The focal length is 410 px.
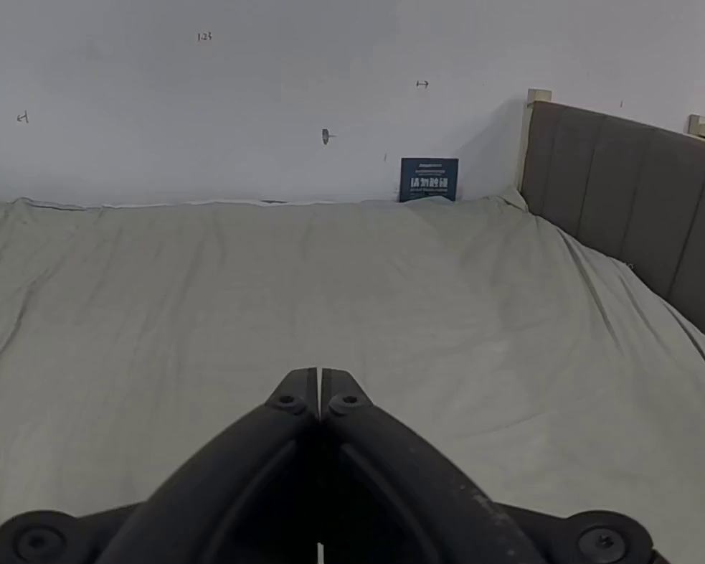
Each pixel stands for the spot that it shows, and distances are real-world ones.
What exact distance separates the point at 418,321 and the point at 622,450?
341mm

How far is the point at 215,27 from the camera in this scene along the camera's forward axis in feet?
2.954

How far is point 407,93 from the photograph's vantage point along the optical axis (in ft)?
3.448

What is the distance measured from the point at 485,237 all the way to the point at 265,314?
1.712 ft

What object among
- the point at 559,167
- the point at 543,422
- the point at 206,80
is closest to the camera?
the point at 543,422

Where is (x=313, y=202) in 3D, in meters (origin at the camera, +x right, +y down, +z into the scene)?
(-0.116, -0.231, 1.177)

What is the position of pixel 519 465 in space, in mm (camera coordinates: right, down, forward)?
(177, 203, 395)

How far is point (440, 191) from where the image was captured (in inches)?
47.43

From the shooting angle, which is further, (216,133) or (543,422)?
(216,133)

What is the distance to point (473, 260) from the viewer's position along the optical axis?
78.0 centimetres

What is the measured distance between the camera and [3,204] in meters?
0.925

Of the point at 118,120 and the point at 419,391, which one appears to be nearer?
the point at 419,391

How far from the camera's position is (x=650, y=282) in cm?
61.3

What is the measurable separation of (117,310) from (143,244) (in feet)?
0.880

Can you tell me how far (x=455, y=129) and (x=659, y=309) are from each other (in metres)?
0.782

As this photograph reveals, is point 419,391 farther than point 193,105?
No

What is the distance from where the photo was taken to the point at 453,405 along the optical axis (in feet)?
1.547

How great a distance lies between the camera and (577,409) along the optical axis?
44.7cm

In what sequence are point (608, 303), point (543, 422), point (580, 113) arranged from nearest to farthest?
1. point (543, 422)
2. point (608, 303)
3. point (580, 113)

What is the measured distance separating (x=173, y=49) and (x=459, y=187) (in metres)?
0.941

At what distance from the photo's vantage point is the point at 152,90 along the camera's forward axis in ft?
3.152

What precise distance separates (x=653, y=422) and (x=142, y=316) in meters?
0.721

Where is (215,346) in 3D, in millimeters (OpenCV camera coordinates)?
(-186, 95, 543)
